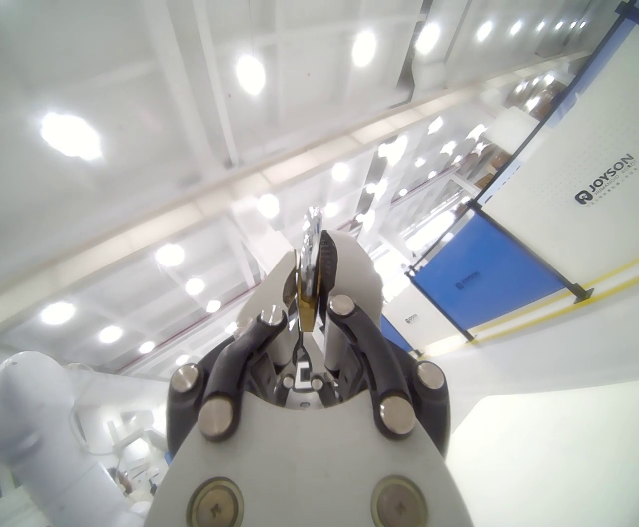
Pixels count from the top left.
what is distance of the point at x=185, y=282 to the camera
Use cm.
~433.1 cm.

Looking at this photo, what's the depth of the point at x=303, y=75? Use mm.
~3210 mm.

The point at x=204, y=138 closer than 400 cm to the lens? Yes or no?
Yes.

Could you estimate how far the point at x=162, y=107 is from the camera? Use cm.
~254.8 cm.

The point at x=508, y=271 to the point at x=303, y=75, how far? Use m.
~3.404 m.

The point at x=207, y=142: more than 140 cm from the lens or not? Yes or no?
Yes.

